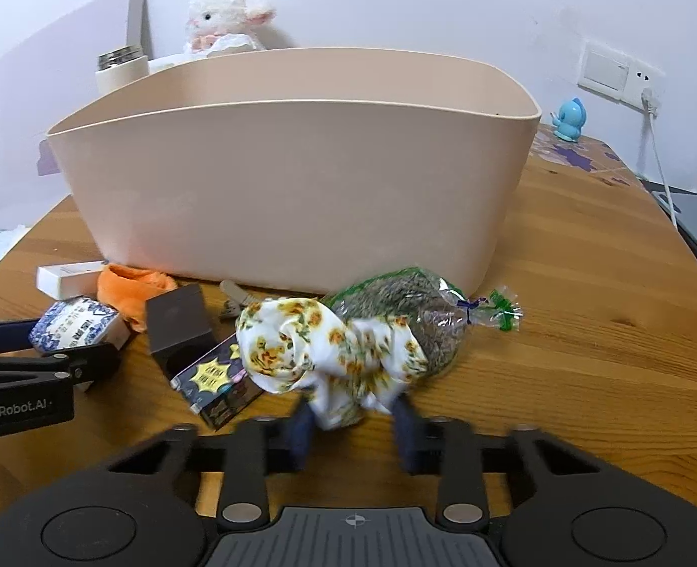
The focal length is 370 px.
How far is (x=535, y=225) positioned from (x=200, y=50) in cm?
53.7

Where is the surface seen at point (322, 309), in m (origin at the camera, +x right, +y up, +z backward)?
(-0.009, -0.009, -0.127)

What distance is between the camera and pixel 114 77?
0.312 metres

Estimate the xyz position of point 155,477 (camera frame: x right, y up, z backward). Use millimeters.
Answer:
(-39, -38, -61)

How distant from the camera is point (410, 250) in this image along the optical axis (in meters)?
0.177

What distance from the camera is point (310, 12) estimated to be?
0.512 meters

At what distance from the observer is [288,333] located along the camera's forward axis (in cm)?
12.6

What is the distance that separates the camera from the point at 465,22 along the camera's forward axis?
1.559 ft

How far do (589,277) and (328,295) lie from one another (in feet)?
0.646

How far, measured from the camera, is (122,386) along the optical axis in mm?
175

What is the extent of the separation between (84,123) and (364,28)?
1.585 ft

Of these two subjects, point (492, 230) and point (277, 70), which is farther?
point (277, 70)

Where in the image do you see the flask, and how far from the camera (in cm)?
(119, 70), 31.0 cm

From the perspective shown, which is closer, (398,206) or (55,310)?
(398,206)

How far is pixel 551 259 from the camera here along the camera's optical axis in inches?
10.11

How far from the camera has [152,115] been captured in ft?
0.463

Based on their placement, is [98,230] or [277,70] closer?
[98,230]

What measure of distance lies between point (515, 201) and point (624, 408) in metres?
0.217

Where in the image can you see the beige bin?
(296, 186)
